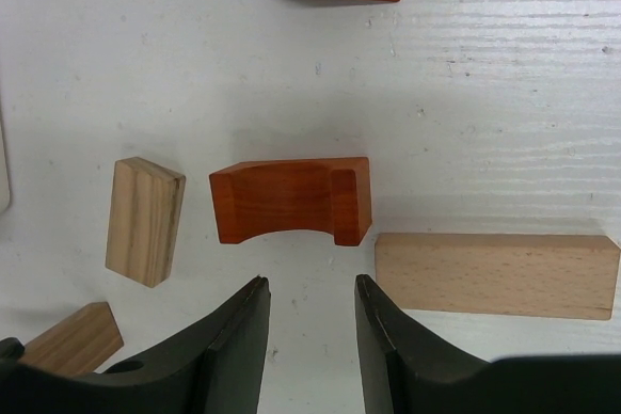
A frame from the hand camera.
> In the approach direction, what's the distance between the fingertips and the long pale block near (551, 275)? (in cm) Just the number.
0.8
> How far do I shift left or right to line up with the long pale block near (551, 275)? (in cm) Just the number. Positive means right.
+9.1
